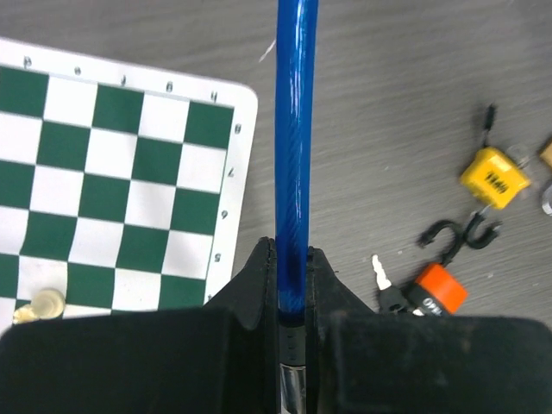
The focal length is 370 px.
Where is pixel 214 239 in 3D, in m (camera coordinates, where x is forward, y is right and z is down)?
(0.325, -0.052, 0.028)

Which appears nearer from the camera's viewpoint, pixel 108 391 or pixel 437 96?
pixel 108 391

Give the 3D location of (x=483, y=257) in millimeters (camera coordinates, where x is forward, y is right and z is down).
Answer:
(342, 199, 48)

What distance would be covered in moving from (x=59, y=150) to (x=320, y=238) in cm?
22.9

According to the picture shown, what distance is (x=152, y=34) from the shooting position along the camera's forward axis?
0.32 metres

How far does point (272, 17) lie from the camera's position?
322 mm

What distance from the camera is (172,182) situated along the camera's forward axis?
32.1 centimetres

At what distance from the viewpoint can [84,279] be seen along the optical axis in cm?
31.9

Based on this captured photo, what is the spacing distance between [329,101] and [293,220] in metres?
0.23

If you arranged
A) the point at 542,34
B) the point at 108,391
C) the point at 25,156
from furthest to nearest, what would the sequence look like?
1. the point at 542,34
2. the point at 25,156
3. the point at 108,391

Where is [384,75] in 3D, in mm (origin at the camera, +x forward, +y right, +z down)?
(330, 98, -119)

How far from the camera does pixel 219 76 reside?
1.056 feet

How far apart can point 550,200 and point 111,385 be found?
419 mm

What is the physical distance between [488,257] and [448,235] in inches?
1.87

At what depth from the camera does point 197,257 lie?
32.4 cm

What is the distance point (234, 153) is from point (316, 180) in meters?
0.08

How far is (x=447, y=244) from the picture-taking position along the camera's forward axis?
339 millimetres

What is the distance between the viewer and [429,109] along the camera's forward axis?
1.095 ft

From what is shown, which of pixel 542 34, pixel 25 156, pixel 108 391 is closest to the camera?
pixel 108 391

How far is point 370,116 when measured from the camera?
1.085ft

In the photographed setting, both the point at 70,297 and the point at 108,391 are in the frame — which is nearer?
the point at 108,391

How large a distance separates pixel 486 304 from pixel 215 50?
342 mm
